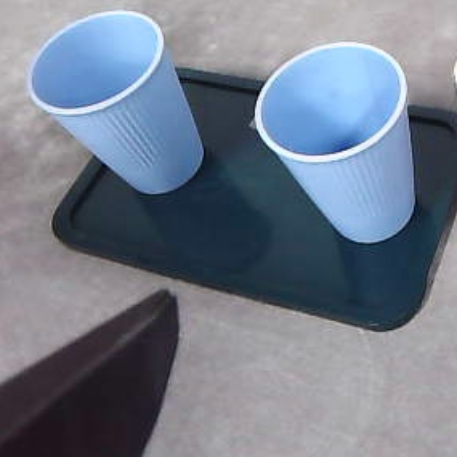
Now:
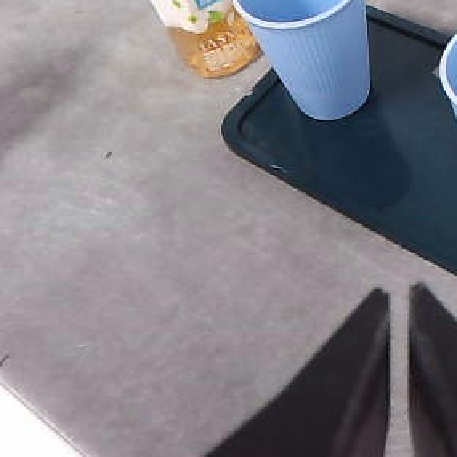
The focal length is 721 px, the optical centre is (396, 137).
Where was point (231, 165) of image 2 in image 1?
[70, 262]
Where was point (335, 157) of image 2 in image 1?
[180, 229]
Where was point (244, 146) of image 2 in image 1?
[80, 239]
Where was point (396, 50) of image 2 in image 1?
[223, 107]
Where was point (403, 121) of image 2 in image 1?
[242, 176]
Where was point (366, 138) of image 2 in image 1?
[208, 202]
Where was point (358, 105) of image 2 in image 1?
[193, 170]
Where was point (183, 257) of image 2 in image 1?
hidden
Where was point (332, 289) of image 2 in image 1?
[200, 364]
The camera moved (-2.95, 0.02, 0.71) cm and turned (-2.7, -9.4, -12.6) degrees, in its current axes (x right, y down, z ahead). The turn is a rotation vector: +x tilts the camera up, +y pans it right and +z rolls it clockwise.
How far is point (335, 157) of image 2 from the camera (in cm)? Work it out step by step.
Match in image 1: (180, 229)
Lens distortion: small
With the camera's turn undone = (180, 229) rotated by (2.7, 9.4, 12.6) degrees = (293, 158)
Disparity in x = 293 - 335 = -42 px
Pixels from centre = 293 - 396 = -103 px
Depth = (focal length · move right - pixels from centre · move ahead) / disparity = (721 · (-2.95) - (-103) · 0.71) / (-42) = (-2126.95 - (-73.13)) / (-42) = -2053.82 / (-42) = 48.9 cm
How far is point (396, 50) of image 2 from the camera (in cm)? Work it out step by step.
Match in image 1: (223, 107)
Lens distortion: small
With the camera's turn undone = (223, 107) rotated by (2.7, 9.4, 12.6) degrees = (357, 51)
Disparity in x = 357 - 396 = -39 px
Pixels from centre = 357 - 396 = -39 px
Depth = (focal length · move right - pixels from centre · move ahead) / disparity = (721 · (-2.95) - (-39) · 0.71) / (-39) = (-2126.95 - (-27.69)) / (-39) = -2099.26 / (-39) = 53.8 cm
